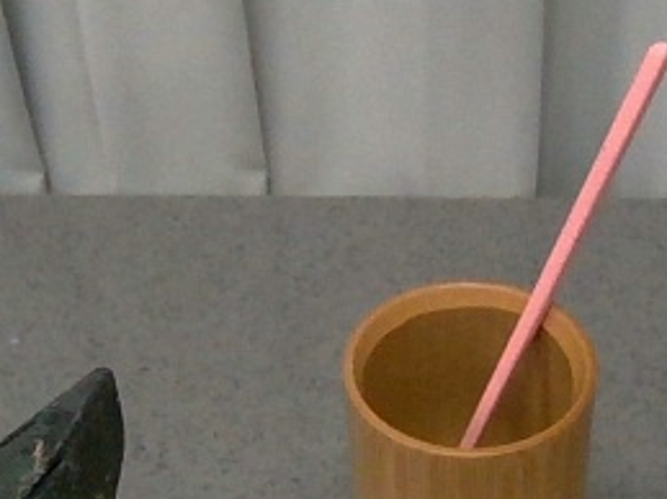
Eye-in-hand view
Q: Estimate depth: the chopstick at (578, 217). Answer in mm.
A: 328 millimetres.
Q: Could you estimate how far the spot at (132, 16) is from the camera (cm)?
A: The camera is 57.8 centimetres from the spot at (132, 16).
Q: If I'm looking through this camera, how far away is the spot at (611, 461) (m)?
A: Its depth is about 0.454 metres.
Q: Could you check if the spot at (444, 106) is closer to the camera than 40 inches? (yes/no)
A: Yes.
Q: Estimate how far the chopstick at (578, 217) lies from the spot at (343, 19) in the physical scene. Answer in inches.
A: Approximately 11.9 inches.
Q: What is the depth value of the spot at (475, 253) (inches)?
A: 23.0 inches, roughly.
